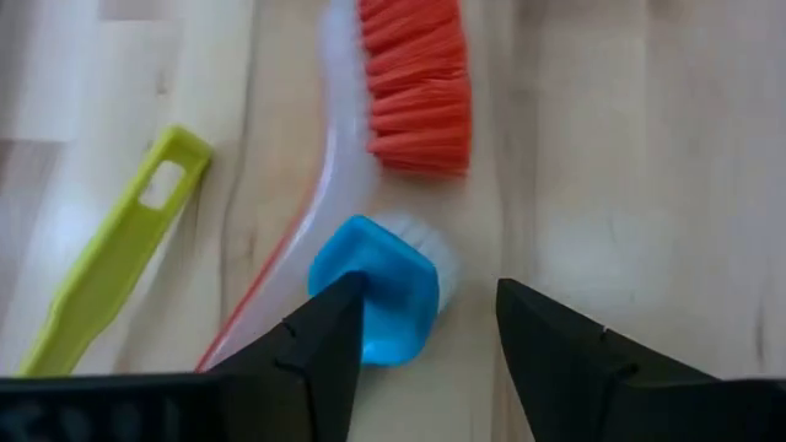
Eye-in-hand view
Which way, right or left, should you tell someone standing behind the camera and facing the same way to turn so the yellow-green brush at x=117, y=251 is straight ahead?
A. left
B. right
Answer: A
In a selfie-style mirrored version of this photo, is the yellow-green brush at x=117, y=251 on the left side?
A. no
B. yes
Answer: A
